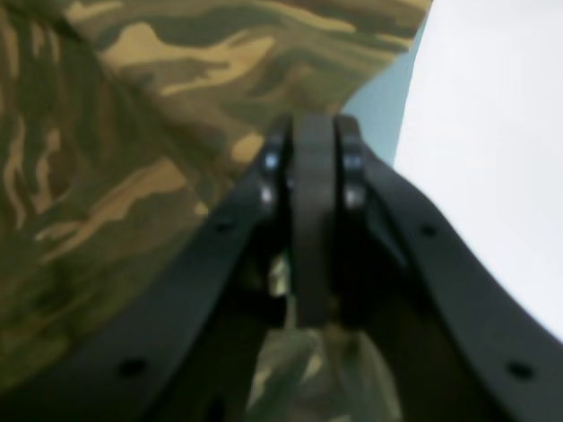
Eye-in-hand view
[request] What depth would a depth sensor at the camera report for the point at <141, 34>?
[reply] 230 mm
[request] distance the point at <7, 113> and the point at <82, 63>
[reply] 47 mm
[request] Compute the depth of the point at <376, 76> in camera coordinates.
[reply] 219 mm
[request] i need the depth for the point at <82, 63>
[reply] 242 mm
